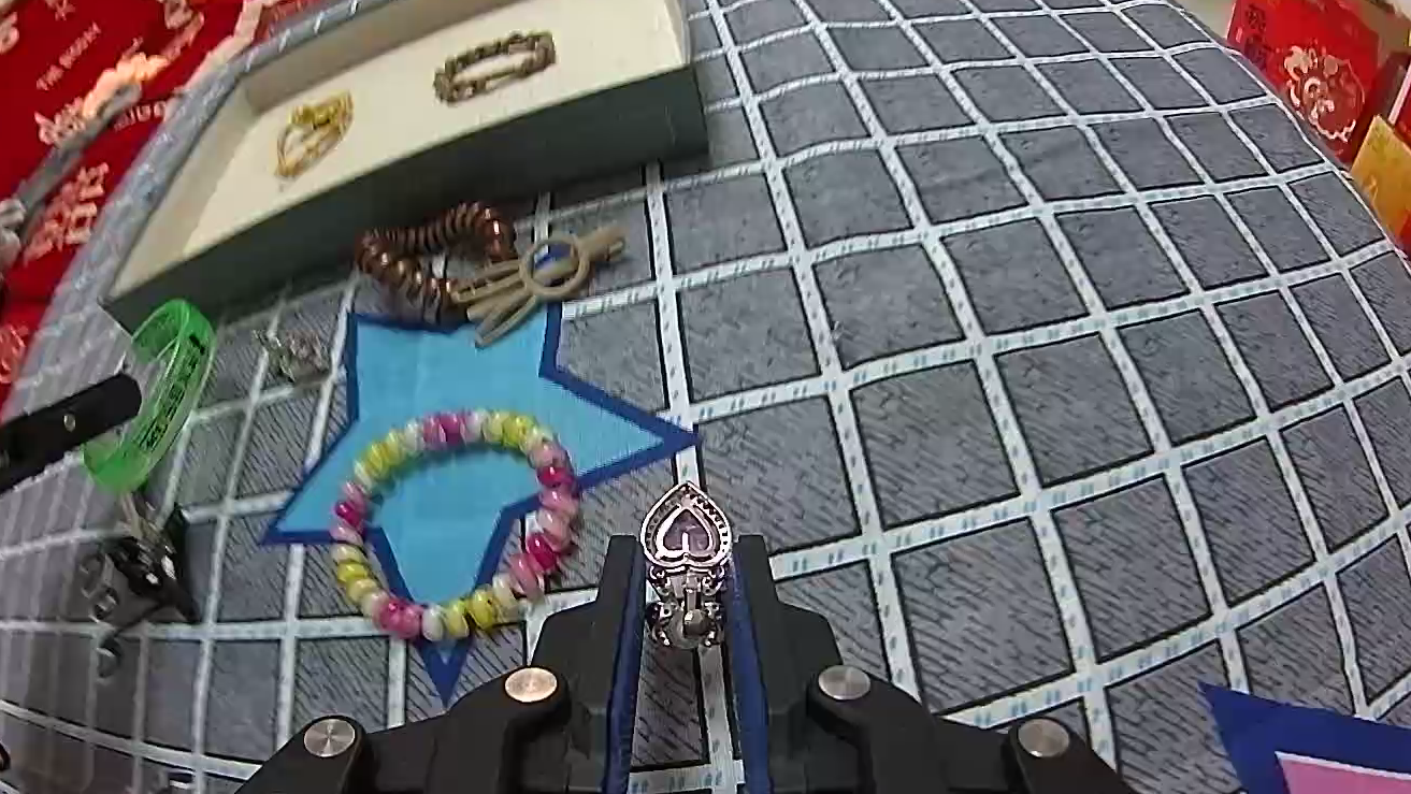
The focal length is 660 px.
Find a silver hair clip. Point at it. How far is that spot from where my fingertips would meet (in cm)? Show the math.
Where the fingertips would meet: at (686, 575), depth ≈ 12.9 cm
Silver hair clip: at (684, 534), depth ≈ 12.8 cm
Ahead = object depth − fingertip depth = 12.8 − 12.9 = -0.1 cm
Right of the fingertips ≈ -0.1 cm
Down from the fingertips ≈ -0.9 cm
Straight-line distance = √(ahead² + right² + down²) = √((-0.1)² + (-0.1)² + (-0.9)²) = 0.9 cm
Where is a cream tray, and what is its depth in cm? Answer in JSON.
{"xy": [576, 107], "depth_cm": 19.5}
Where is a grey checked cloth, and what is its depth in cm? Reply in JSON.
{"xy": [1065, 379], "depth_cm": 14.7}
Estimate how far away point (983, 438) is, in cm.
14.5
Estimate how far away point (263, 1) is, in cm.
118.5
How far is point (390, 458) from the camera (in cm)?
17.4
